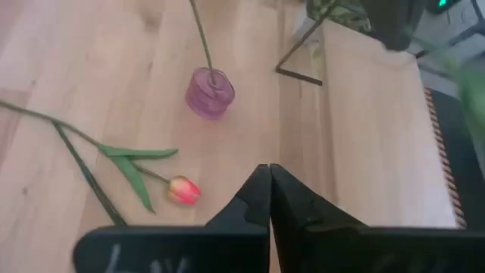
**Question:** With the gripper opened to 0.09m, will the pink tulip fit between the fingers? True or false?
**Answer:** true

**Question:** Depth estimate for the tulip stem at pixel x=147, y=171, please.
**Answer:** 0.341m

**Question:** Ignore everything else; how wide is the pink vase?
**Answer:** 0.068m

**Question:** Work out how far the pink tulip is from the camera's viewpoint.
**Answer:** 0.321m

